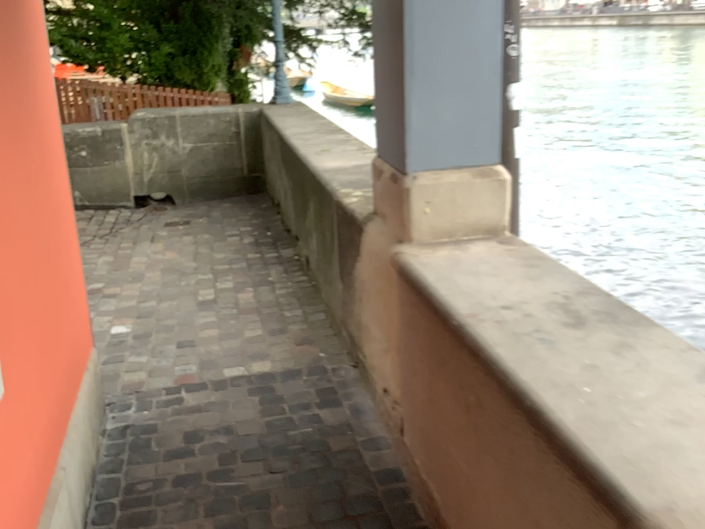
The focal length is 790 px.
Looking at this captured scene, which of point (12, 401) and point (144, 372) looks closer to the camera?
point (12, 401)

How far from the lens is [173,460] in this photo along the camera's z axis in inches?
102

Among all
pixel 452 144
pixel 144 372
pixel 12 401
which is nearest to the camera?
pixel 12 401

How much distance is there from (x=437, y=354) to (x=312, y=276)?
227 cm

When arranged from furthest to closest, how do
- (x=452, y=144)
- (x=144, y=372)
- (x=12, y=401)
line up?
(x=144, y=372), (x=452, y=144), (x=12, y=401)

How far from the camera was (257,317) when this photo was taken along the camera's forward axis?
3.89m

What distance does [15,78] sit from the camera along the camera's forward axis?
2.05m

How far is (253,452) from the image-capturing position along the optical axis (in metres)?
2.62

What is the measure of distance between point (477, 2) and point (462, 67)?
0.69ft

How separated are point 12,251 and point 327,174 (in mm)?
1973

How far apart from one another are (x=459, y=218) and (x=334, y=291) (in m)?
1.07

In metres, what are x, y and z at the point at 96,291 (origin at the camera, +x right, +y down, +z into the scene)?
(-1.45, 0.15, 4.41)

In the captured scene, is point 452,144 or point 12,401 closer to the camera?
point 12,401

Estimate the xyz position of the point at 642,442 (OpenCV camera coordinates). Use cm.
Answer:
(47, 29, 130)

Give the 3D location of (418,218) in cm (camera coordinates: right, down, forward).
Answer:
(21, -15, 251)

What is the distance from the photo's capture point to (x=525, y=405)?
146 cm

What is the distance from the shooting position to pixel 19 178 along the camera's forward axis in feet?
6.52

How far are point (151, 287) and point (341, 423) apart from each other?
202 cm

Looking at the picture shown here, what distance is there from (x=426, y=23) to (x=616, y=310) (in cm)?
102

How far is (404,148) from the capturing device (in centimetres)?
250

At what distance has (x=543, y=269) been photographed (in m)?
2.18

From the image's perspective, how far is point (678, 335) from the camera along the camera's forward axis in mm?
1747
